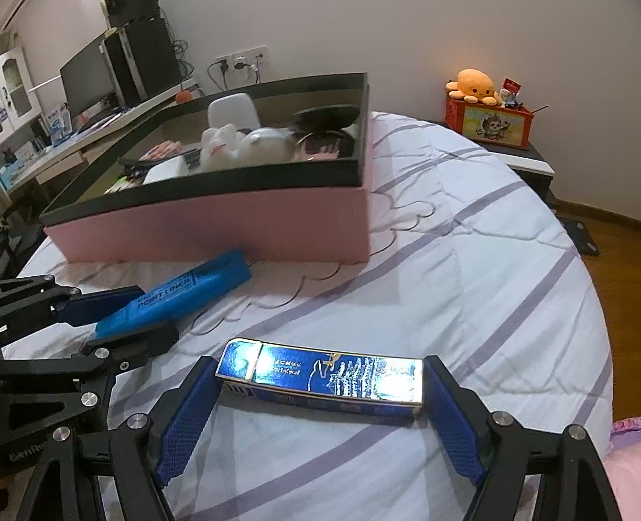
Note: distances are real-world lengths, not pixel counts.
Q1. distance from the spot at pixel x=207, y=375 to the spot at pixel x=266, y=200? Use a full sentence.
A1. From the spot at pixel x=207, y=375 to the spot at pixel x=266, y=200 it is 3.3 inches.

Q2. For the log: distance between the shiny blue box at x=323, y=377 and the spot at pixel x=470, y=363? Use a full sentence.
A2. distance from the shiny blue box at x=323, y=377 to the spot at pixel x=470, y=363 is roughly 2.4 inches

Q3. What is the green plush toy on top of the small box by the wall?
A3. It's orange, not green.

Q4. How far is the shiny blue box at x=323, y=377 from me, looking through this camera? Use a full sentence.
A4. The scene depth at the shiny blue box at x=323, y=377 is 3.9 inches.

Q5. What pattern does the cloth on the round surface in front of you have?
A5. It is white with purple-grey stripes and thin wavy lines.

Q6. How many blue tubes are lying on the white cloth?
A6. Just one.

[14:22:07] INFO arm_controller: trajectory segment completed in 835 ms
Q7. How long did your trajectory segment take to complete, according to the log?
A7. The trajectory segment took 835 ms to complete.

